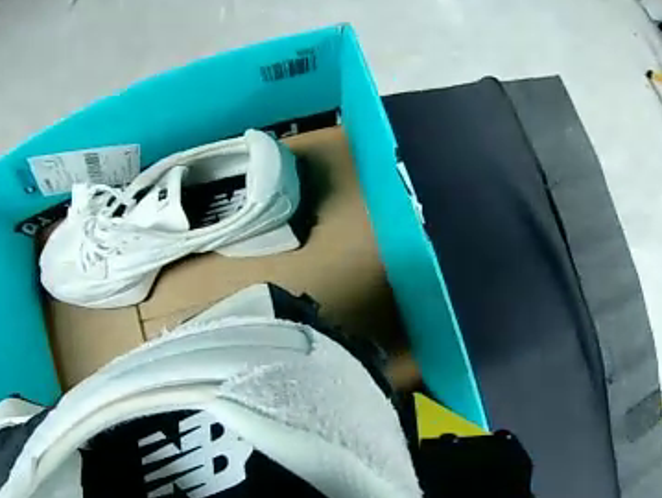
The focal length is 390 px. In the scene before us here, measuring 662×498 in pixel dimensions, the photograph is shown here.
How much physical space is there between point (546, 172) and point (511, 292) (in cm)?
14.4

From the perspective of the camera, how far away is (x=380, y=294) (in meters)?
0.347

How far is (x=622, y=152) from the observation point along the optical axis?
3.876 feet

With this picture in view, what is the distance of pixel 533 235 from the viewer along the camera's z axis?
1.190 ft

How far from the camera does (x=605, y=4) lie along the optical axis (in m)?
1.344

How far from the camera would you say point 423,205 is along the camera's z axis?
0.374 metres

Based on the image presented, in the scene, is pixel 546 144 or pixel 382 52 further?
pixel 382 52

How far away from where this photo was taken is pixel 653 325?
1049mm

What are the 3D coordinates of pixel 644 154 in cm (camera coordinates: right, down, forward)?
(127.2, -40.9, 117.7)

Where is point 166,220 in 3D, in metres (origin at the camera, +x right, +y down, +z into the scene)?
(-0.121, -0.021, 0.266)

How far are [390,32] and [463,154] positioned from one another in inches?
46.34

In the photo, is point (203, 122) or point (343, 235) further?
point (343, 235)

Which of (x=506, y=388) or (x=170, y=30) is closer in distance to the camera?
(x=506, y=388)

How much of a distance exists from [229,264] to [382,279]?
145 mm

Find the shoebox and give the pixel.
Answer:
[410,262]

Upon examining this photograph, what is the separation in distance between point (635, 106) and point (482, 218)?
5.112 ft

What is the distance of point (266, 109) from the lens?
30.9 centimetres

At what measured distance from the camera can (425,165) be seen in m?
0.381
